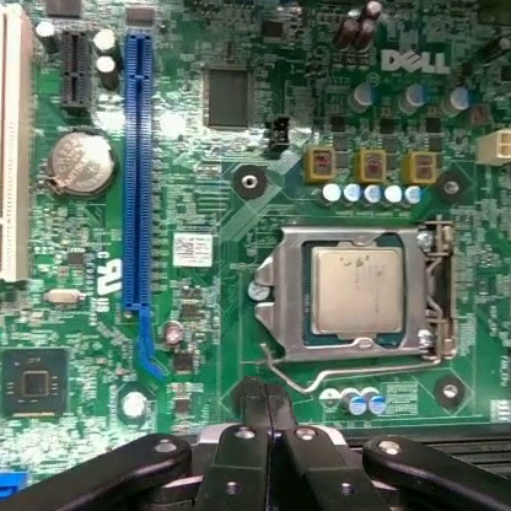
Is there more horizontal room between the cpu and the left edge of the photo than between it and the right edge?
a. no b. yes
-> b. yes
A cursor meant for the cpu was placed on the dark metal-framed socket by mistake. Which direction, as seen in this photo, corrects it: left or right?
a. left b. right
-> b. right
